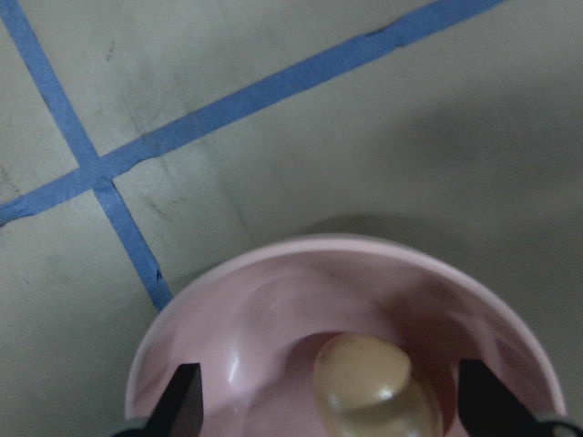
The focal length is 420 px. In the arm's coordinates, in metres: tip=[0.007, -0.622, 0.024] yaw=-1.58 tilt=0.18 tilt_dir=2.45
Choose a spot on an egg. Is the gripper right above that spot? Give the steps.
Egg: pixel (371, 391)
Going straight down, the gripper lands at: (326, 371)
Error right in the picture ≈ 0.016 m
Error up in the picture ≈ -0.002 m
Picture right, in the arm's axes = (cos(yaw), sin(yaw)) = (cos(-1.58), sin(-1.58)) = (-0.009, -1.000)
Picture up, in the arm's axes = (-sin(yaw), cos(yaw)) = (1.000, -0.009)
Move = error right * picture right + error up * picture up = 0.016 * (-0.009, -1.000) + (-0.002) * (1.000, -0.009) = (-0.002, -0.016) m
Goal = tip + move = (0.007, -0.622) + (-0.002, -0.016) = (0.005, -0.638) m
Distance to move = sqrt((-0.002)^2 + (-0.016)^2) = 0.016 m
Lined up (within 0.02 m)? 0.016 < 0.02, so yes
